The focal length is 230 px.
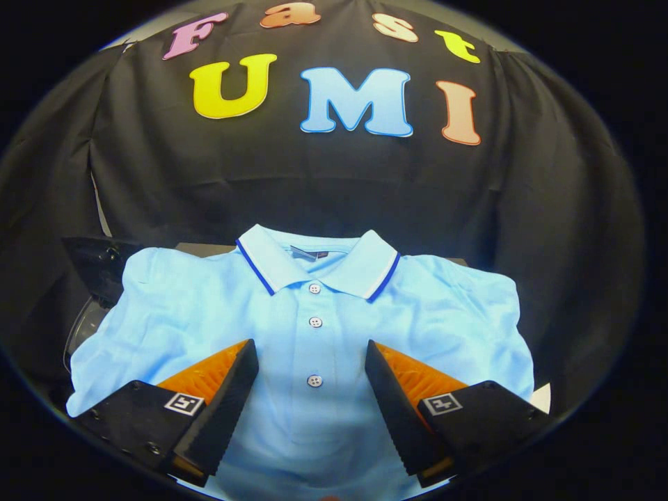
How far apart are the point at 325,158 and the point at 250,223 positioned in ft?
1.261

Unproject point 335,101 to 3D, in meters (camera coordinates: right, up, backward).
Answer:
(0.015, 0.536, -0.570)

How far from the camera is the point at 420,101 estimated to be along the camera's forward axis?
541mm

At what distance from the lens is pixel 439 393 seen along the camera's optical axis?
0.079 meters

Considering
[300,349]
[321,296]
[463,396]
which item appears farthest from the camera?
[321,296]

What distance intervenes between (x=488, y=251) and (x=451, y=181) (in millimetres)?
352

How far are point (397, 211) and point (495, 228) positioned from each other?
0.409 metres

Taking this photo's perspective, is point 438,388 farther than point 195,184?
No

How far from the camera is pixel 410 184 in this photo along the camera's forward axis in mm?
719

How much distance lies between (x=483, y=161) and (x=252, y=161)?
82.4 cm

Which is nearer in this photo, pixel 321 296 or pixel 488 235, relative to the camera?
pixel 321 296

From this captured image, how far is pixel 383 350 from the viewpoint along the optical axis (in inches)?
5.27

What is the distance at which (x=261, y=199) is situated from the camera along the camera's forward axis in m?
0.765

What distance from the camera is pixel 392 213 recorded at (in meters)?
0.782

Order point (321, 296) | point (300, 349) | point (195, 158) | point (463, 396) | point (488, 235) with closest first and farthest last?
point (463, 396) < point (300, 349) < point (321, 296) < point (195, 158) < point (488, 235)

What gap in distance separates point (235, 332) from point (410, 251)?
80.7cm

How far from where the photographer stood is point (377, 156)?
2.203ft

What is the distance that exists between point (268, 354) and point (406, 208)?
741 mm

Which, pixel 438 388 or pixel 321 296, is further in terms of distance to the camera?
pixel 321 296

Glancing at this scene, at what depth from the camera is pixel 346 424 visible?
0.101m

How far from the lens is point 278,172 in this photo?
71.6 cm

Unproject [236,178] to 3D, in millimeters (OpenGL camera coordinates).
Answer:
(-339, 297, -716)

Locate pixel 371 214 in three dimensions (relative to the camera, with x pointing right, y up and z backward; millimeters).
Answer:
(132, 145, -790)
